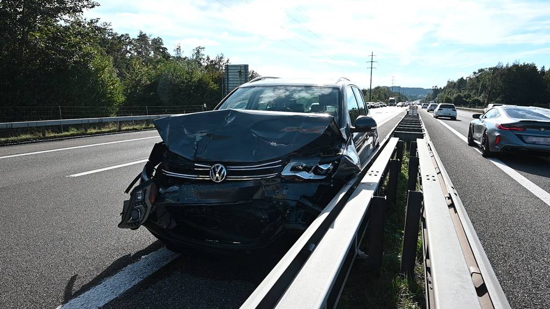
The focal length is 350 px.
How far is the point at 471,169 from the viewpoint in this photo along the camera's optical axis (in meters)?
8.16

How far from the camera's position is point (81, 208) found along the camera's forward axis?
477cm

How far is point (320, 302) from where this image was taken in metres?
1.28

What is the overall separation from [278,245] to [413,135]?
566cm

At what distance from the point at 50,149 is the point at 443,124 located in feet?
78.8

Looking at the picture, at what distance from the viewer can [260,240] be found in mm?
2531

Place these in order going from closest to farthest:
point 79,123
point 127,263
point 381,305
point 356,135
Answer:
point 381,305
point 127,263
point 356,135
point 79,123

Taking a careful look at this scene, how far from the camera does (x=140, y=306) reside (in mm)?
2473

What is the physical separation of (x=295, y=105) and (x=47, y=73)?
2587cm

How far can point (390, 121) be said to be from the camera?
24703 millimetres

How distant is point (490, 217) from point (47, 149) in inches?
439

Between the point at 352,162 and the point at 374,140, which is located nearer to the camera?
the point at 352,162

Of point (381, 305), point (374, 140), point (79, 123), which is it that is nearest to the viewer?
point (381, 305)

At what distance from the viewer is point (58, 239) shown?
3701mm

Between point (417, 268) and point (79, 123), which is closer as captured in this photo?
point (417, 268)

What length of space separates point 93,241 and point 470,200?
17.7 feet

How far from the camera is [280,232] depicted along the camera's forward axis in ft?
8.37

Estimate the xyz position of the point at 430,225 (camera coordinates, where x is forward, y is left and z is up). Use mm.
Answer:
(2289, -1017, -462)

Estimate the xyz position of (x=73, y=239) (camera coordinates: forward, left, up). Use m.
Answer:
(3.71, 2.13, -0.90)

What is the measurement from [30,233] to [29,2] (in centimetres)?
2486

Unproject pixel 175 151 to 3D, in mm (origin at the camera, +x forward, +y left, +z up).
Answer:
(3016, 858, 30)

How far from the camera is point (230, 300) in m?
2.57

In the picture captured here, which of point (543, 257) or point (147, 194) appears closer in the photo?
point (147, 194)
